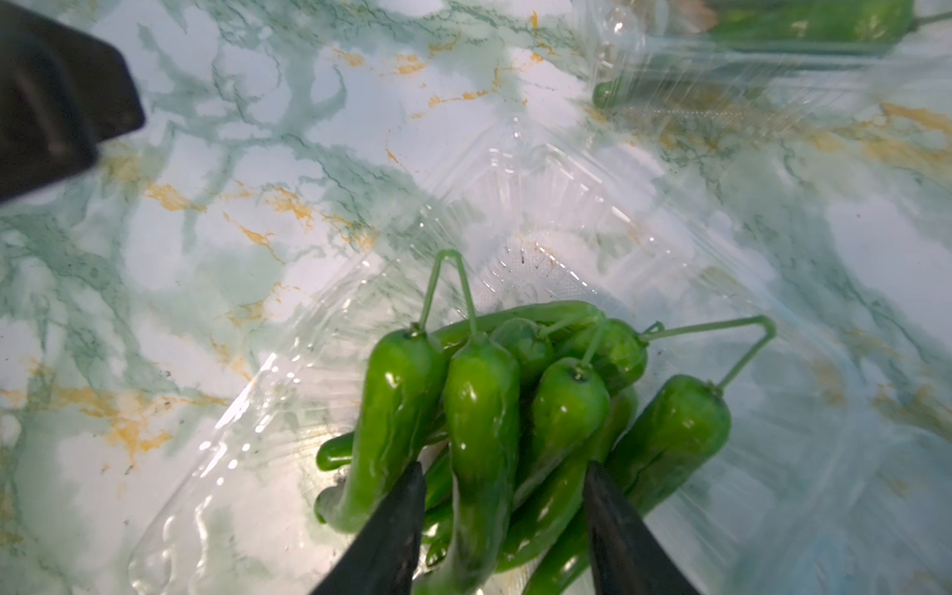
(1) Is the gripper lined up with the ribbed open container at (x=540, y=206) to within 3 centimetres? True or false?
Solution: false
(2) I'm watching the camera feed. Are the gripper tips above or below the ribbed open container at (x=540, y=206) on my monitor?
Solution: below
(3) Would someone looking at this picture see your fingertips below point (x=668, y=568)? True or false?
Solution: false
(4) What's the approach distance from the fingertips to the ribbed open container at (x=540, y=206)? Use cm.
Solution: 10.1 centimetres
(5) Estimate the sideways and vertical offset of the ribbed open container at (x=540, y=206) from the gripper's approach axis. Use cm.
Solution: right by 2.1 centimetres and up by 4.9 centimetres
